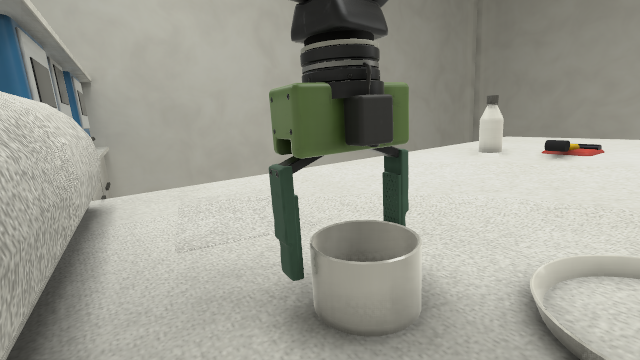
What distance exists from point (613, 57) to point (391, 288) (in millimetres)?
4659

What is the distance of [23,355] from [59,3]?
9.623ft

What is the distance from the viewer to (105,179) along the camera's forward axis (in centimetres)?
222.6

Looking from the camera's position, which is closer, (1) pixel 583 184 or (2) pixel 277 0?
(1) pixel 583 184

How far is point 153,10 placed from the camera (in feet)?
8.277

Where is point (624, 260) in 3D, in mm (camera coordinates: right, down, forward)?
(272, 72, 280)

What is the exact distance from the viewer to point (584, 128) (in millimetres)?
3695

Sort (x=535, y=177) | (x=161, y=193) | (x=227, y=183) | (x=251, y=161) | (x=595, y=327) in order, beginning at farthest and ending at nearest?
(x=251, y=161)
(x=227, y=183)
(x=161, y=193)
(x=535, y=177)
(x=595, y=327)

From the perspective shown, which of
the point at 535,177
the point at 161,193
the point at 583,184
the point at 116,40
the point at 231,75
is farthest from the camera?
the point at 231,75

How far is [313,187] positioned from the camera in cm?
69.9

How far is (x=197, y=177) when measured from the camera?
2881 mm

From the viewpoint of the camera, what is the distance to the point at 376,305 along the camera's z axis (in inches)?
8.62

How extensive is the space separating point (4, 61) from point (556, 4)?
16.424 feet

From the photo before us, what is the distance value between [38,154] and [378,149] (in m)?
0.293

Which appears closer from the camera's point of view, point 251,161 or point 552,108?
point 251,161

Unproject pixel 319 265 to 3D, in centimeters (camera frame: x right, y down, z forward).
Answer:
(0.0, 6.4, 23.5)

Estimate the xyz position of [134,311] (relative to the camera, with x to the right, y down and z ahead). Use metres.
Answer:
(-0.161, 0.114, 0.272)

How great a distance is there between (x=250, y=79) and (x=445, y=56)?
2854 mm

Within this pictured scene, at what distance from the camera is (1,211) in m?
0.170

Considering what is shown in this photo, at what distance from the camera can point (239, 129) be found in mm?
3017

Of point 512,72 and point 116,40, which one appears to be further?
point 512,72

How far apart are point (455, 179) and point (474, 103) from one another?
4.756 meters

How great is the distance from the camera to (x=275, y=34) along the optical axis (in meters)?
3.065
